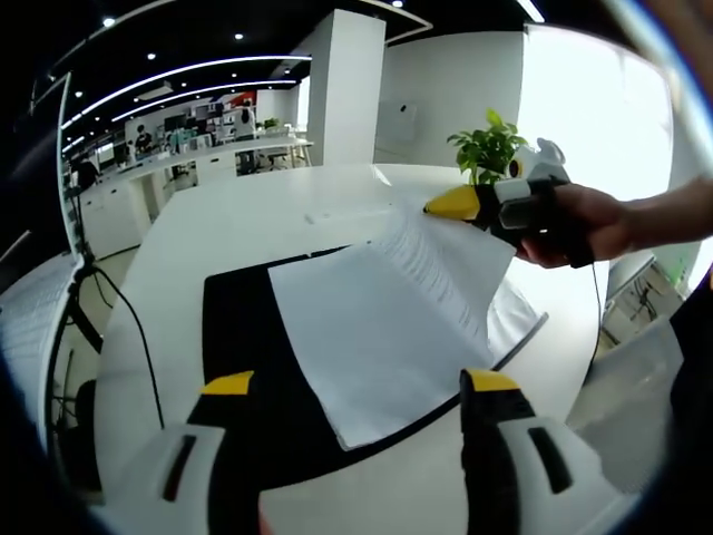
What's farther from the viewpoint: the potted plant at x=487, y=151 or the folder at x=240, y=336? From the camera's viewpoint, the farther of the potted plant at x=487, y=151 and the folder at x=240, y=336 is the potted plant.
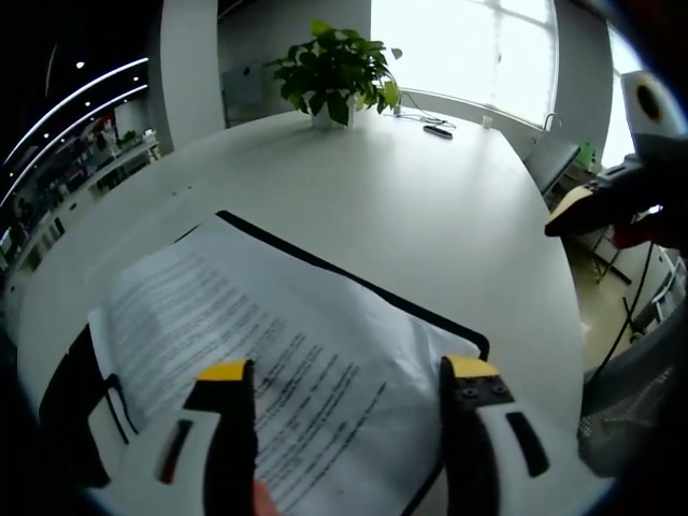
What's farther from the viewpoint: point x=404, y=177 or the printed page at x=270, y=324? From the camera's viewpoint, the farther of point x=404, y=177 and the printed page at x=270, y=324 is point x=404, y=177.
